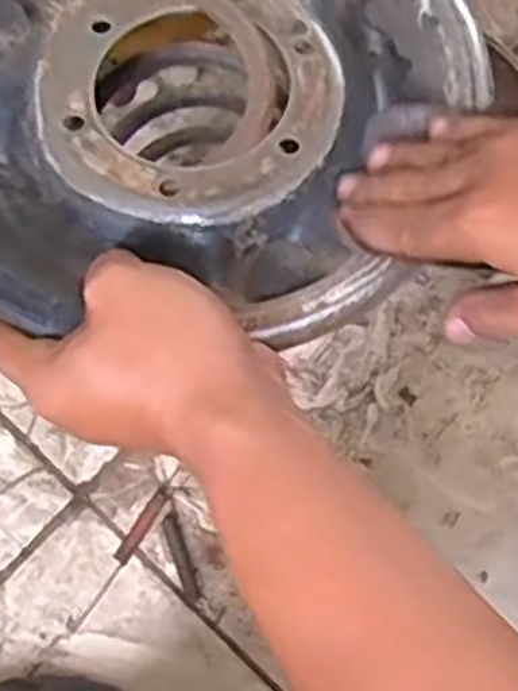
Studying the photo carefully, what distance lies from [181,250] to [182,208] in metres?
0.018

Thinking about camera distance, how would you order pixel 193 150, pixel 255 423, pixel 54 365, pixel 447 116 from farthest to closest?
pixel 193 150 > pixel 447 116 > pixel 54 365 > pixel 255 423

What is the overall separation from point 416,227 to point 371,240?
27 mm

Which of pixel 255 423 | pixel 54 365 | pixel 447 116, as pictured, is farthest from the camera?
pixel 447 116

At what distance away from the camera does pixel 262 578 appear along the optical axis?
0.298 meters

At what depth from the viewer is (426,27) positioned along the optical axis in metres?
0.442

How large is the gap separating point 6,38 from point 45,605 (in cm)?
39.5

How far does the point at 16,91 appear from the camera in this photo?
0.444 meters

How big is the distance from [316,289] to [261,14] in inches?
6.06

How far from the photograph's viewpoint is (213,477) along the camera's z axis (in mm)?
319

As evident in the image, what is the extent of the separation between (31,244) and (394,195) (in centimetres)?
15.8

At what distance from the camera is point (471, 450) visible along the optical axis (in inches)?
27.10

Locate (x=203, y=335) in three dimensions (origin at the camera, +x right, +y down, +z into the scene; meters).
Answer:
(-0.020, -0.004, 0.340)

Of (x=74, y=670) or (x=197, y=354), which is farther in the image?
(x=74, y=670)

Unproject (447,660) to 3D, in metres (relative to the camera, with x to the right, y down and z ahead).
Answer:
(0.053, 0.088, 0.272)

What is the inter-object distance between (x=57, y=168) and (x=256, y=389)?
15.9 centimetres

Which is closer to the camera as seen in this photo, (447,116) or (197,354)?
(197,354)

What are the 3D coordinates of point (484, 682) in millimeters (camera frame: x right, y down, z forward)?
(63, 93, 268)

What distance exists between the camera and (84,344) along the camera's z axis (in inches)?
13.80

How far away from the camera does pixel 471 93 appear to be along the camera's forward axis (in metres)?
0.419

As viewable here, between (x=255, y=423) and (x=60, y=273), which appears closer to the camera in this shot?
(x=255, y=423)

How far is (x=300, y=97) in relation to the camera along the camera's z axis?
0.434m

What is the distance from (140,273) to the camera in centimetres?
35.4
